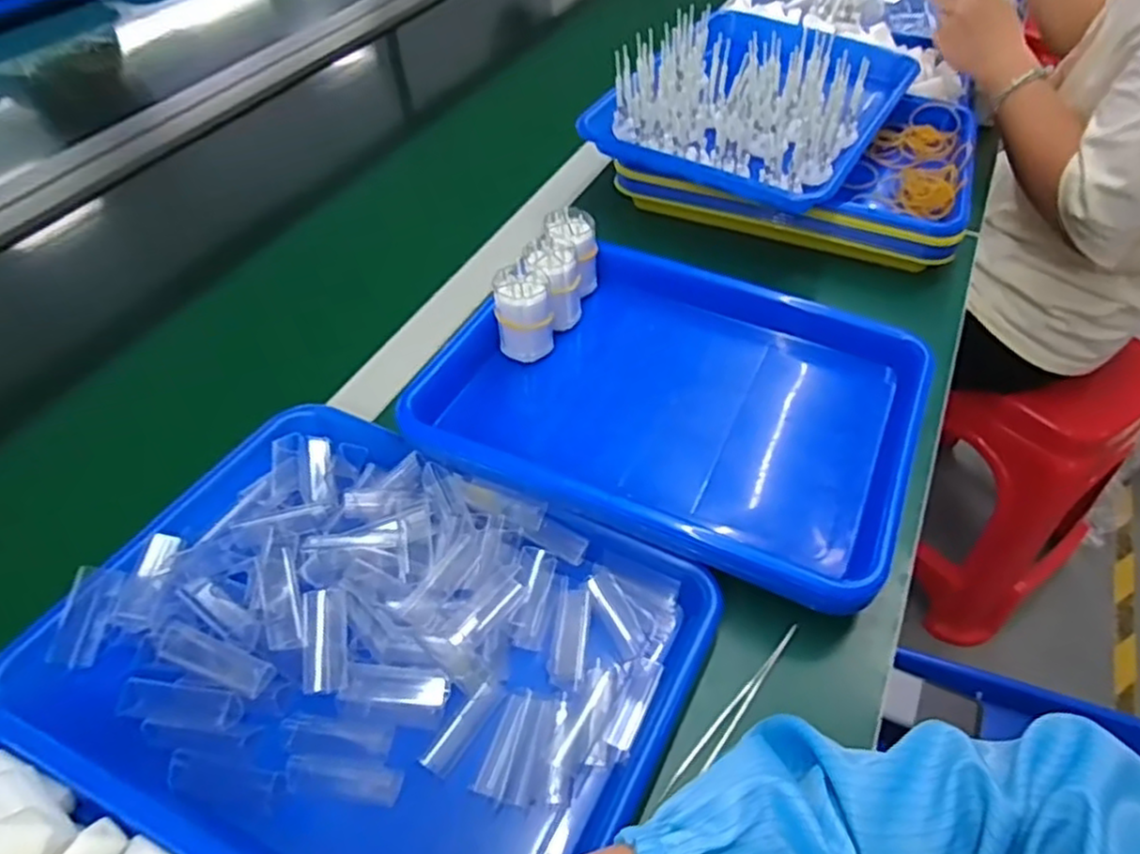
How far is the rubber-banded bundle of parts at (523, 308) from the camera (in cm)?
50.6
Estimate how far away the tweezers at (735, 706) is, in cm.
39.3
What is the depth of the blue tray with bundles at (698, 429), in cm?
51.1
